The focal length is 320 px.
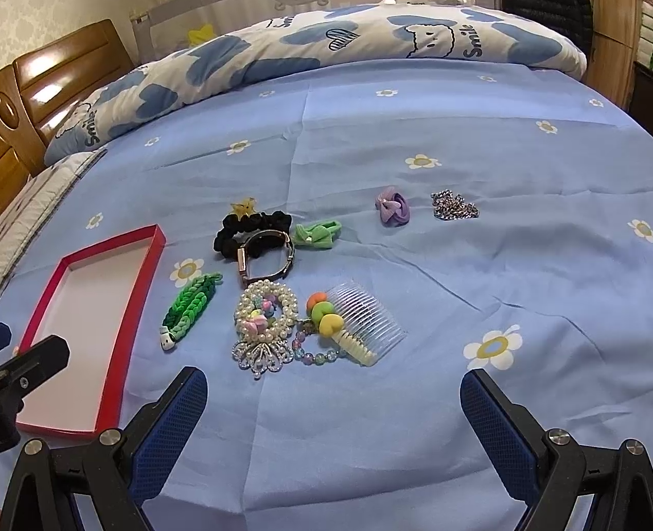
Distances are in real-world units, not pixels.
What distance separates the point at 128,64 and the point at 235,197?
1670mm

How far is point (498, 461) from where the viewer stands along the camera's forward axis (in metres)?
0.073

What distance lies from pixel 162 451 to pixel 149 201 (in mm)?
512

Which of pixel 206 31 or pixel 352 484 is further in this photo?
pixel 206 31

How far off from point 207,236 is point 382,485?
13.22 inches

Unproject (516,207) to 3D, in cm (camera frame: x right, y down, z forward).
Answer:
(22.2, -7.1, 32.0)

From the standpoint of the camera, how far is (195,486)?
6.68 inches

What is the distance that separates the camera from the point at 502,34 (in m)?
0.679

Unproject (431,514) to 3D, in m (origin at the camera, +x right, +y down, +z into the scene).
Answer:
(0.062, 0.146, 0.136)

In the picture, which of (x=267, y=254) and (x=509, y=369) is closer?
(x=509, y=369)

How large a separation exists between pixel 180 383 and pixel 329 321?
0.518ft

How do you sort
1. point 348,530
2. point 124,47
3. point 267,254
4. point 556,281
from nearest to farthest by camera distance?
1. point 348,530
2. point 556,281
3. point 267,254
4. point 124,47

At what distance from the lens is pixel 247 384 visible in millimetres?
230

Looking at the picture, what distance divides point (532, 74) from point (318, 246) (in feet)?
2.942

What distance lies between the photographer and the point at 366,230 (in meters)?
0.333

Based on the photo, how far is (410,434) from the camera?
0.177 metres

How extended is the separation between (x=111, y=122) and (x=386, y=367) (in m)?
1.083

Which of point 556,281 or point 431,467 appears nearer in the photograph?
point 431,467

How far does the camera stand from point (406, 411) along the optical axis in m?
0.192

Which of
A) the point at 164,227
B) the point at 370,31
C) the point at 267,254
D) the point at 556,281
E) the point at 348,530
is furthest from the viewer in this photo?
the point at 370,31

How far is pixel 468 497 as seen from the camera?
5.46 inches

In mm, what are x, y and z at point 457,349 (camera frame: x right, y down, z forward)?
(98, 62, 216)

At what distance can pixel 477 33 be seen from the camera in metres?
0.685
